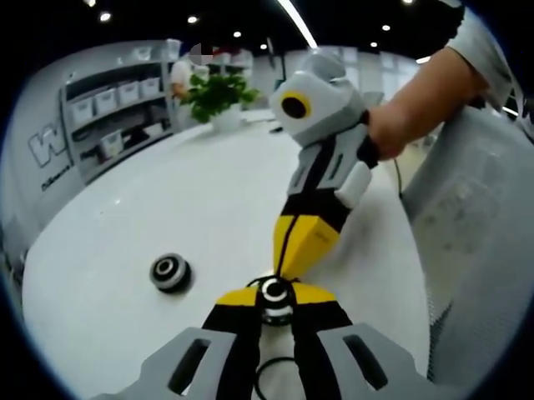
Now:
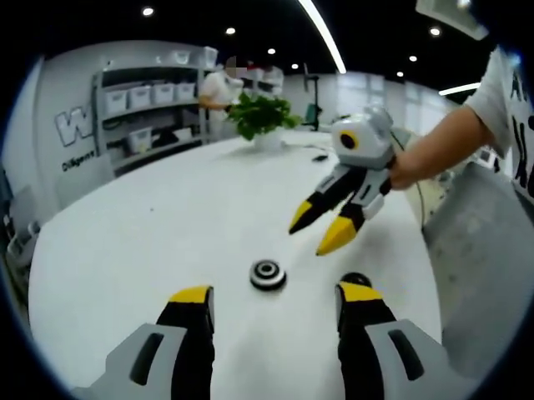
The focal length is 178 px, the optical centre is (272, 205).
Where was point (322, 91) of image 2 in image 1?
[291, 67]
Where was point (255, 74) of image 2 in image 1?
[222, 59]
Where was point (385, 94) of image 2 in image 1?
[359, 65]
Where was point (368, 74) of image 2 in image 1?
[340, 47]
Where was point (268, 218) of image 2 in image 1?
[197, 202]
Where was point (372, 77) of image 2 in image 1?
[345, 49]
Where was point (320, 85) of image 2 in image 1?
[288, 61]
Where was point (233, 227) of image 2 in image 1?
[160, 217]
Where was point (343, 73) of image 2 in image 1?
[314, 48]
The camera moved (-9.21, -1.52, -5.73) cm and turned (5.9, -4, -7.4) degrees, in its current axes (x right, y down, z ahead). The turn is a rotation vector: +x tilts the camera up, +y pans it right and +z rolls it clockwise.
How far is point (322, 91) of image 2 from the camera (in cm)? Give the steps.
Same point in image 1: (291, 67)
Lens distortion: too large to triangulate
Depth ~ 441.8 cm
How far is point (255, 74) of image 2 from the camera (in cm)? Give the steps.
Same point in image 1: (222, 59)
Lens distortion: too large to triangulate
Depth ~ 291.9 cm
